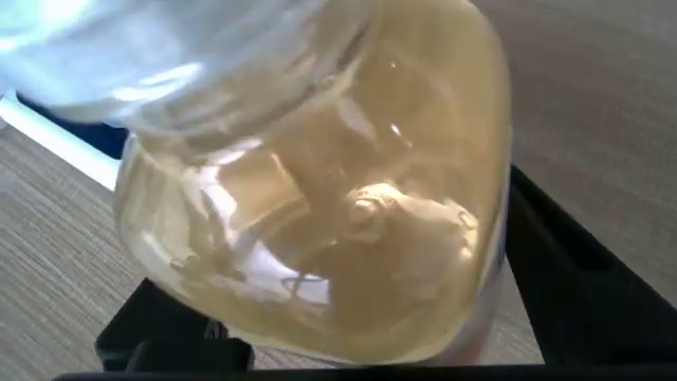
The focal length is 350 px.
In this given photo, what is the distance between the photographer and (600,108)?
0.195m

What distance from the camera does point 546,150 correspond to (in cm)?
18.9

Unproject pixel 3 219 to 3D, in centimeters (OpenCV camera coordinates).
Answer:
(-20.7, 2.0, 21.0)

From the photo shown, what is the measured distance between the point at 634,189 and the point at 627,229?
0.022 meters

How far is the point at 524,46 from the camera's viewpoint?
0.215 m

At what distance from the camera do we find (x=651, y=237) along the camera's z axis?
0.544 feet

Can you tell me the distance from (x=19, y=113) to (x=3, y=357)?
12.7 centimetres

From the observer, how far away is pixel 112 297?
18.5cm

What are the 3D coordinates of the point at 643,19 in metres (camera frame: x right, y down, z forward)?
(0.190, -0.105, 0.215)

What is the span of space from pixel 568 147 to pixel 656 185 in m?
0.044

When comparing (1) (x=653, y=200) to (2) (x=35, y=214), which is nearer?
(1) (x=653, y=200)

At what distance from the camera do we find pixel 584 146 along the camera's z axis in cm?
18.7

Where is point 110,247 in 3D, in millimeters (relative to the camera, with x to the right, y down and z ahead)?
(-131, 34, 196)

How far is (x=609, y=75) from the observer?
203 millimetres

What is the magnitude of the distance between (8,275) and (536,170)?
0.991 ft

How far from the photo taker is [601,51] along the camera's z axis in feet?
0.688

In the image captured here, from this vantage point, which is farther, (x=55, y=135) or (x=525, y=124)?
(x=525, y=124)

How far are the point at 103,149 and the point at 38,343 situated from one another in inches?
4.32

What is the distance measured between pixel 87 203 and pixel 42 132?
0.196 feet

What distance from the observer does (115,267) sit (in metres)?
0.191

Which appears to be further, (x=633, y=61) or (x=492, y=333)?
(x=633, y=61)
